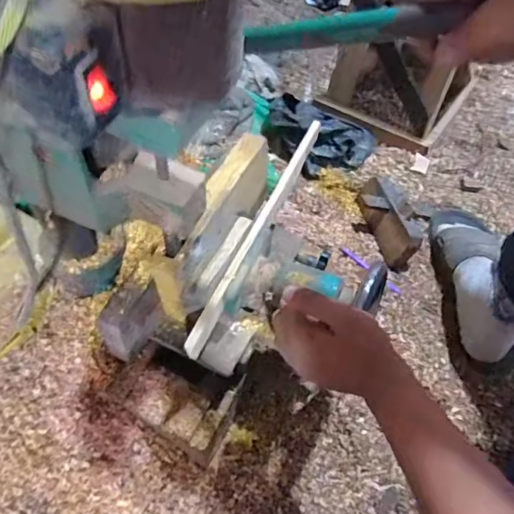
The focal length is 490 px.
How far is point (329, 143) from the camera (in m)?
0.894
